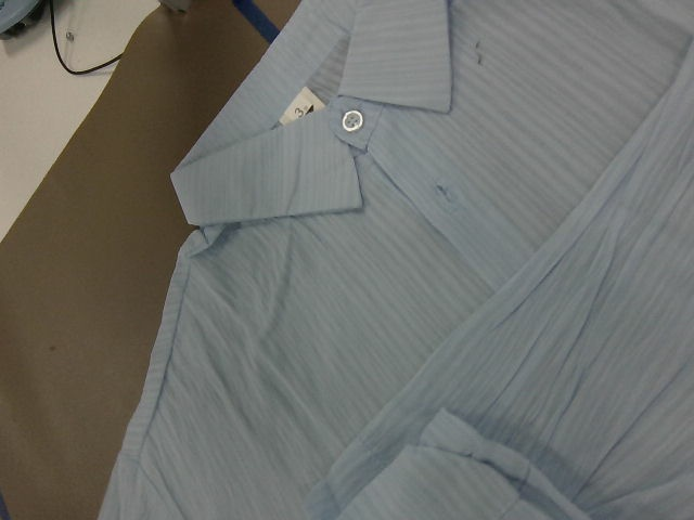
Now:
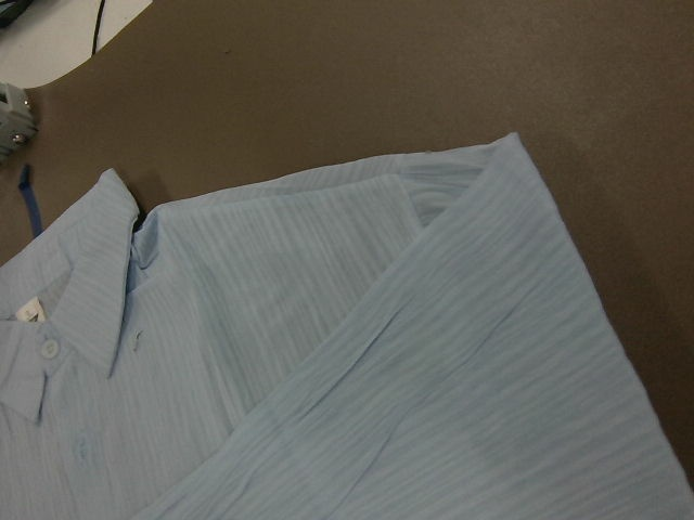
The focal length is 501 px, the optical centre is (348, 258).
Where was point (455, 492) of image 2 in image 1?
out of view
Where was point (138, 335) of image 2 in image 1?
[477, 46]
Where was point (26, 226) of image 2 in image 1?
[257, 37]
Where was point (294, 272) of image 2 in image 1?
out of view
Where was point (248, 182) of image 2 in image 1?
out of view
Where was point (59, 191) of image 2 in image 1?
out of view
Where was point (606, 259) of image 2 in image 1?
out of view
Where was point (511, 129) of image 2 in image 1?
out of view
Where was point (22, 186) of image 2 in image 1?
[235, 3]
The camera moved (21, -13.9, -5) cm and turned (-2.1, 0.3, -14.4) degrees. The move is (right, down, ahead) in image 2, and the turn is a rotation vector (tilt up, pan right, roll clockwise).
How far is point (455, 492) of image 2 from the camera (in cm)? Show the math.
Match in image 1: out of view, so can't triangulate
Depth ≈ 20.0 cm
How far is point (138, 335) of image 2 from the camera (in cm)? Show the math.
Match in image 1: (477, 46)
Lens distortion: small
Without the rotation = (477, 46) rotated by (2.1, -0.3, 14.4) degrees = (528, 64)
Disparity in x = 528 - 138 = 390 px
Pixels from centre = 528 - 348 = 180 px
Depth = (focal length * move right - pixels from centre * move ahead) / disparity = (501 * 21 - 180 * (-5)) / 390 = (10521 - (-900)) / 390 = 11421 / 390 = 29.3 cm
